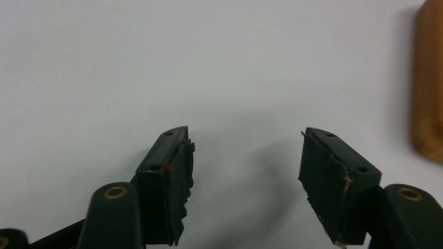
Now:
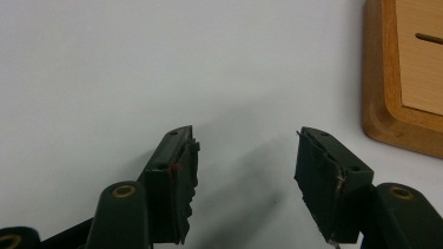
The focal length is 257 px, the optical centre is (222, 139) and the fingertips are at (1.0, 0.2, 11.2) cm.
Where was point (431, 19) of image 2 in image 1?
out of view
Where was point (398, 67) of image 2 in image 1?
out of view
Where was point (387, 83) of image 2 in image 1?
[442, 98]
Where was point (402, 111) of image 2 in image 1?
out of view
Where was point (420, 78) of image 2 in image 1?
out of view
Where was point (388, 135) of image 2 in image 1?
out of view
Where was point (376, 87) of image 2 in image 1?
[429, 103]
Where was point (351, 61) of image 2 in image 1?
[400, 76]
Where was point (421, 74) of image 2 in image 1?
out of view
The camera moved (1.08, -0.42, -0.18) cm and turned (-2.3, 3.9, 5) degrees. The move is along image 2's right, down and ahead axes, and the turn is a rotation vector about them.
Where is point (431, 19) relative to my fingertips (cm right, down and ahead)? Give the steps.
Same point in image 1: out of view, so can't triangulate
Depth by eye: about 14.4 cm
Right of the camera = (x - centre x) * depth / focal length = (431 - 222) * 14.4 / 257 = 11.7 cm
Down from the camera = (y - centre y) * depth / focal length = (19 - 139) * 14.4 / 257 = -6.7 cm
Offset = (right, down, depth) - fingertips = (11.7, -6.7, 14.4) - (1.0, 0.2, 11.2) = (10.7, -6.9, 3.2) cm
Between the fingers? no
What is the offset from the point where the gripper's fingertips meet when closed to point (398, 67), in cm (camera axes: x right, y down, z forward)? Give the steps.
Same point in image 1: out of view, so can't triangulate
Depth by eye: about 12.7 cm
Right of the camera = (x - centre x) * depth / focal length = (398 - 222) * 12.7 / 257 = 8.7 cm
Down from the camera = (y - centre y) * depth / focal length = (67 - 139) * 12.7 / 257 = -3.6 cm
Offset = (right, down, depth) - fingertips = (8.7, -3.6, 12.7) - (1.0, 0.2, 11.2) = (7.7, -3.8, 1.5) cm
Between the fingers? no
